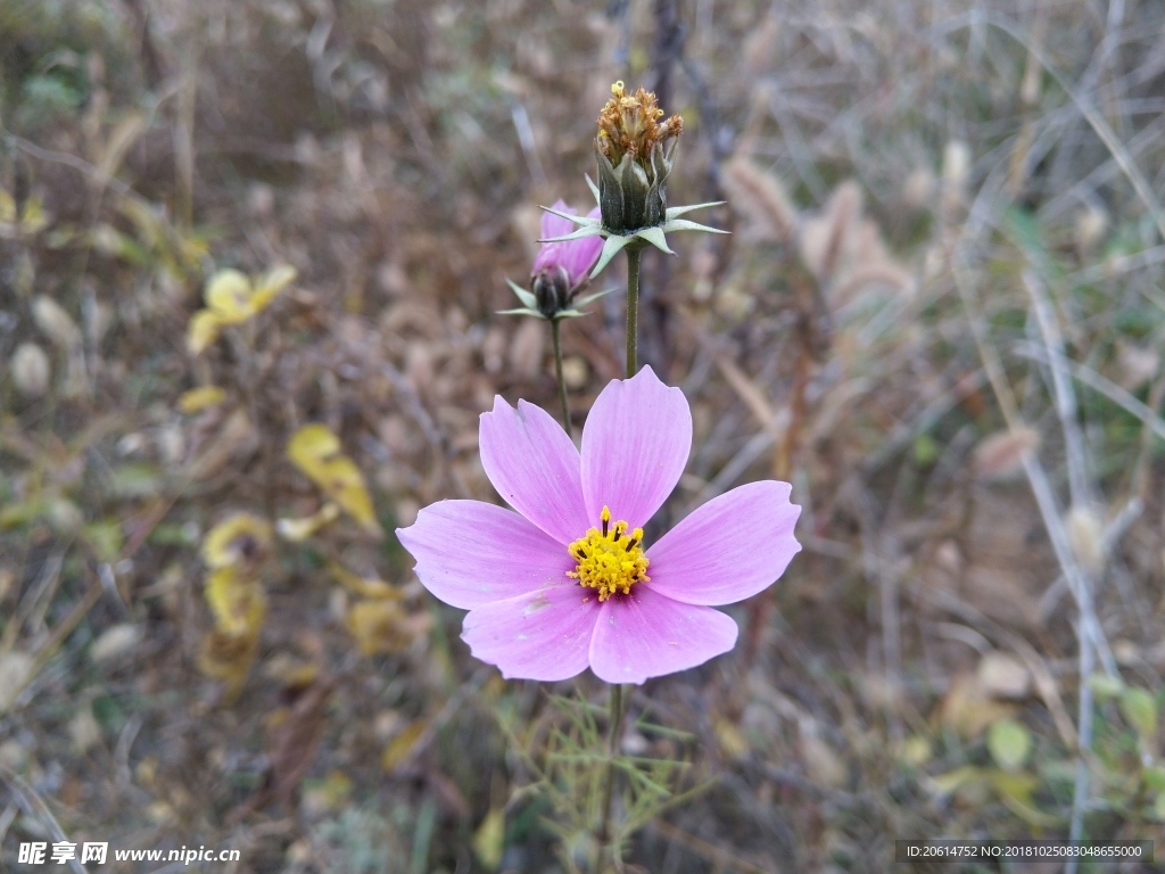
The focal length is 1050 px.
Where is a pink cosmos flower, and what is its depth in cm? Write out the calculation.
Position in the image: (595, 542)
Endpoints: (414, 552), (791, 535)
Apparent size = sqrt((791 - 414)**2 + (552 - 535)**2) = 377 px
True size ~ 5.9 cm
Distance from the camera = focal length * true size / apparent size = 1050 * 5.9 / 377 = 16.4 cm
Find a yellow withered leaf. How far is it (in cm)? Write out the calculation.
Position in the image: (332, 472)
Endpoints: (298, 430), (380, 532)
Apparent size = sqrt((380 - 298)**2 + (532 - 430)**2) = 131 px
True size ~ 3.0 cm
Distance from the camera = focal length * true size / apparent size = 1050 * 3.0 / 131 = 24.0 cm
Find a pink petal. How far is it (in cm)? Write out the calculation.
Position in the image: (480, 552)
Endpoints: (396, 534), (571, 569)
Apparent size = sqrt((571 - 396)**2 + (569 - 534)**2) = 178 px
True size ~ 2.8 cm
Distance from the camera = focal length * true size / apparent size = 1050 * 2.8 / 178 = 16.5 cm
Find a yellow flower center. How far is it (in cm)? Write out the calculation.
Position in the image: (610, 559)
Endpoints: (584, 599), (636, 528)
Apparent size = sqrt((636 - 584)**2 + (599 - 528)**2) = 88 px
True size ~ 1.4 cm
Distance from the camera = focal length * true size / apparent size = 1050 * 1.4 / 88 = 16.7 cm
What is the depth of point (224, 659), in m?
0.26
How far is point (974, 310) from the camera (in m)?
0.34
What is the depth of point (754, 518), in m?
0.16
